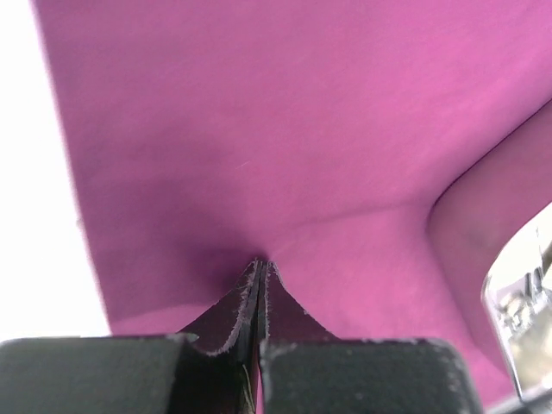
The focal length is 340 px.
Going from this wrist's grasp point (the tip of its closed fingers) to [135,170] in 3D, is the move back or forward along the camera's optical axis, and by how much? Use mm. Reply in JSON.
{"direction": "back", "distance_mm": 31}

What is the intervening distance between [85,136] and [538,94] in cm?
19.7

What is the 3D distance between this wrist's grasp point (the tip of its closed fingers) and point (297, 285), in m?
0.036

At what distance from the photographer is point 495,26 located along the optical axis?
0.135 m

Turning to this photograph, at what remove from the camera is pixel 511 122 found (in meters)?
0.165

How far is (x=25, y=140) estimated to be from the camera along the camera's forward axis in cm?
9.9

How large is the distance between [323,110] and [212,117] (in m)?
0.043

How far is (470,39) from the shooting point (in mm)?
135

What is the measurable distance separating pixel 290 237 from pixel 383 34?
91 millimetres

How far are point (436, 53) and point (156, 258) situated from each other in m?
0.141

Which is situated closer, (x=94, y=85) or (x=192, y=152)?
(x=94, y=85)

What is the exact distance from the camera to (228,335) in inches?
2.86

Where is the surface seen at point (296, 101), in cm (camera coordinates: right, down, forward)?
(0.5, -4.0, 12.4)

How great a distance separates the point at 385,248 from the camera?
0.184 m

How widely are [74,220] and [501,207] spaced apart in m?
0.175

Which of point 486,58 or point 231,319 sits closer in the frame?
point 231,319

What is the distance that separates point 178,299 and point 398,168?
0.388ft

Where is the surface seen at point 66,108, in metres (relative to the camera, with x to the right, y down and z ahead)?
(-0.064, -0.030, 0.099)

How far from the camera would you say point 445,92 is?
0.476ft

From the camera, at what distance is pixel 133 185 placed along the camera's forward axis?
0.393 ft

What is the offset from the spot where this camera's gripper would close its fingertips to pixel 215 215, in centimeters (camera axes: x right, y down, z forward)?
(-1.9, -2.2, -1.0)

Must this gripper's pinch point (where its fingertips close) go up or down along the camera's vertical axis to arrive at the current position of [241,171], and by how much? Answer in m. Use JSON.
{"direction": "up", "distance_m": 0.040}

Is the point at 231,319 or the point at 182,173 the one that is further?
the point at 182,173

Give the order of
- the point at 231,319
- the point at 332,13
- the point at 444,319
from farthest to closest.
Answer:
the point at 444,319
the point at 332,13
the point at 231,319

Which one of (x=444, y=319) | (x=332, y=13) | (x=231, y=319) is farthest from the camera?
(x=444, y=319)

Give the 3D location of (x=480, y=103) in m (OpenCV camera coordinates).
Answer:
(0.092, -0.049, 0.154)

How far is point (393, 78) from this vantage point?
0.436 ft
